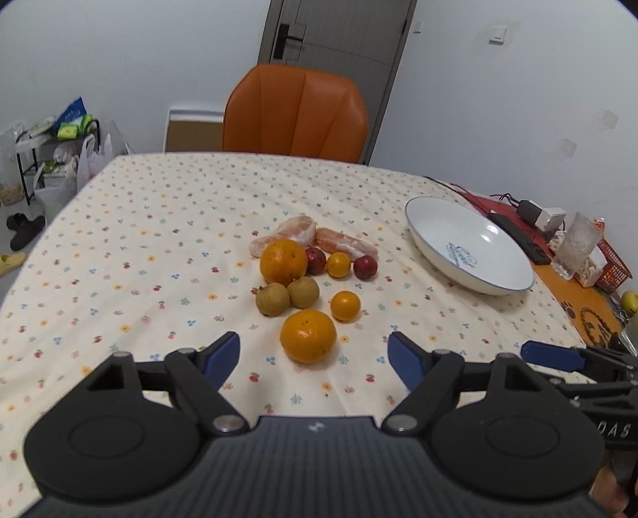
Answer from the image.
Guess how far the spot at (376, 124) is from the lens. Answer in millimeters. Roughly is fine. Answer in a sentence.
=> The spot at (376, 124) sits about 1875 millimetres away.
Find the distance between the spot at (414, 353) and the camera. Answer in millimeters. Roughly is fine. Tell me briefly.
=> Around 115 millimetres.
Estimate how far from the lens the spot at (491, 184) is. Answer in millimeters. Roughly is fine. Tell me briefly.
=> 1033 millimetres from the camera.
